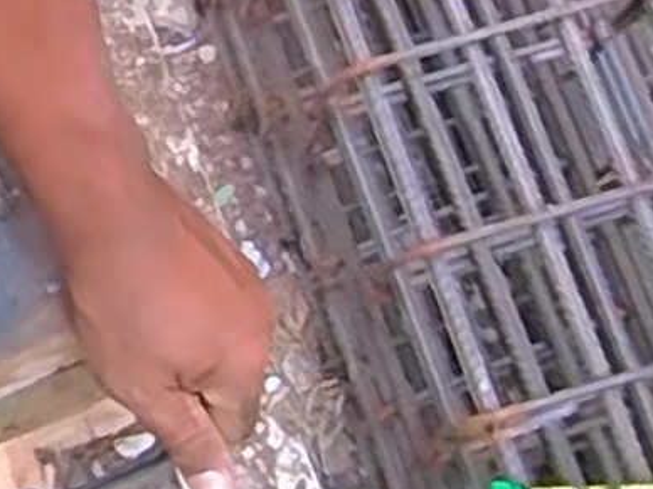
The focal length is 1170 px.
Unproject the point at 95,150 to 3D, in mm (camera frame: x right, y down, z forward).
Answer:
(-77, -32, 383)

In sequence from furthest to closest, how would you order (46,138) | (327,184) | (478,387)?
(327,184), (478,387), (46,138)

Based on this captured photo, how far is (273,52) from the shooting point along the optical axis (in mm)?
989

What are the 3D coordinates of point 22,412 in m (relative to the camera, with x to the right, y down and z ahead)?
(-0.145, 0.081, 0.546)

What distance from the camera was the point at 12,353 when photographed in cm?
46.3

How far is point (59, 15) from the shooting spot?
0.345 meters

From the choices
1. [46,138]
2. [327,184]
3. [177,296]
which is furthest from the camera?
[327,184]

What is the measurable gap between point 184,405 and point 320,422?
0.718 metres

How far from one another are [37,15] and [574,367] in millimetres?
747

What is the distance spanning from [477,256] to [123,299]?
1.642 ft

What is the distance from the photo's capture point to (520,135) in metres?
0.955

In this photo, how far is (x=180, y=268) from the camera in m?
0.428

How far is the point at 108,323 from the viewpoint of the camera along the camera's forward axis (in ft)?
1.391

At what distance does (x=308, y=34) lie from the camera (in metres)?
0.888

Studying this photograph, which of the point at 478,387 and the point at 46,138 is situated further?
the point at 478,387

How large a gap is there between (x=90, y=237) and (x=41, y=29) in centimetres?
9.0

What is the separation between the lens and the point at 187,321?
1.415 feet

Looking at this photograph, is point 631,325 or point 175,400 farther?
point 631,325

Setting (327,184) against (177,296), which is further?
(327,184)

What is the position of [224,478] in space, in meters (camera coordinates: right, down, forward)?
(-0.039, 0.091, 0.453)

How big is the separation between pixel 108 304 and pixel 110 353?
2.1 cm

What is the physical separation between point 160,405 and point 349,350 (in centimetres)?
63.6

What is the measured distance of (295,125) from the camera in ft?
3.239
